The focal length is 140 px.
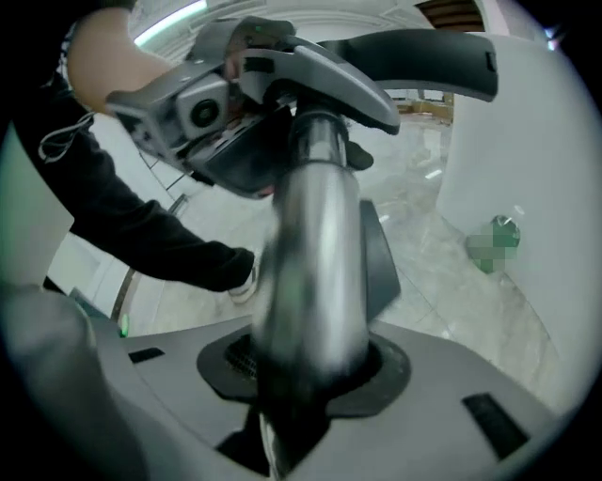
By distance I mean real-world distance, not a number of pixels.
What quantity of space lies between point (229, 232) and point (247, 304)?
506 millimetres

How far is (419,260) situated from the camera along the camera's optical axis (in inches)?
13.75

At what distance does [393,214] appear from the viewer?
485 mm

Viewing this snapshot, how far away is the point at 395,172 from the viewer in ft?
2.167

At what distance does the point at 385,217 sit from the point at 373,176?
34.4cm

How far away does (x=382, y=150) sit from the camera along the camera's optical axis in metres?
0.893

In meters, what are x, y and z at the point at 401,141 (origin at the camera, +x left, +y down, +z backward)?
(-0.845, -0.890, -0.951)

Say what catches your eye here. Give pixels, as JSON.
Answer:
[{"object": "shiny wand", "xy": [315, 273]}]

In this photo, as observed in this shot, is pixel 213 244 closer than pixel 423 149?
Yes

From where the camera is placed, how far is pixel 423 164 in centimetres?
64.2

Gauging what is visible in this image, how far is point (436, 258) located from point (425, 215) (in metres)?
0.191

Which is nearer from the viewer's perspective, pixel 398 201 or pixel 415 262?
pixel 415 262

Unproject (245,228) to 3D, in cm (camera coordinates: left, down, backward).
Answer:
(32.5, -7.5, -74.0)

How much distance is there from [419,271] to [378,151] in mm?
978

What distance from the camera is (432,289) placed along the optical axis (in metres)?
0.288

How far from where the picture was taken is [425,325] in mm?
246

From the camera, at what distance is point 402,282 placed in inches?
13.08
